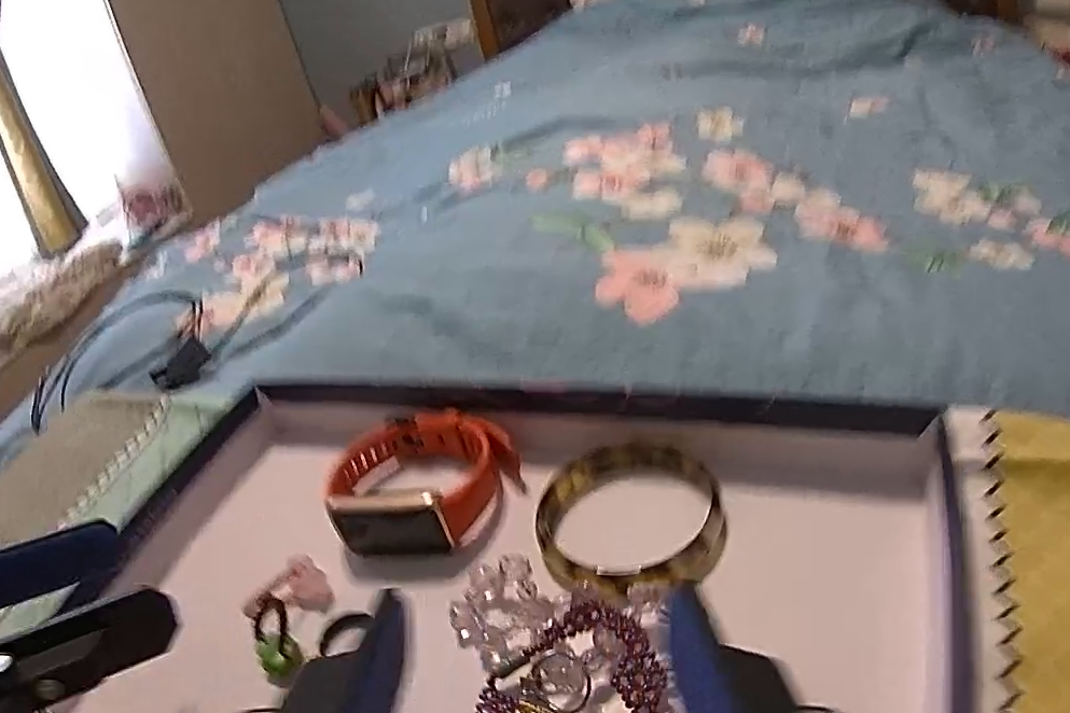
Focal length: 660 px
object width the orange watch (meters)	0.071
